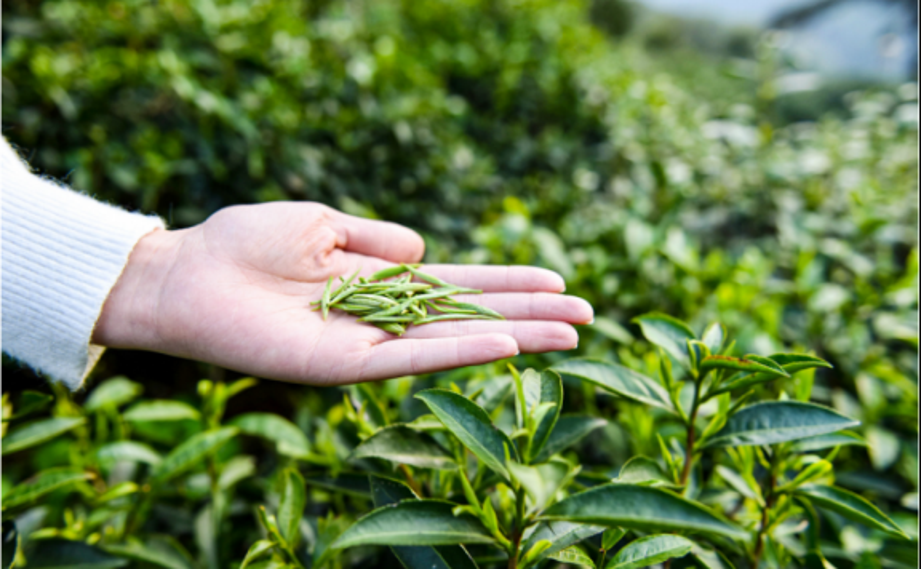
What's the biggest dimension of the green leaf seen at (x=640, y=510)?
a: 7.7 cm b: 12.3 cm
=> a
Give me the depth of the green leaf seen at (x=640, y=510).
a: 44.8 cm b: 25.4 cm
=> b
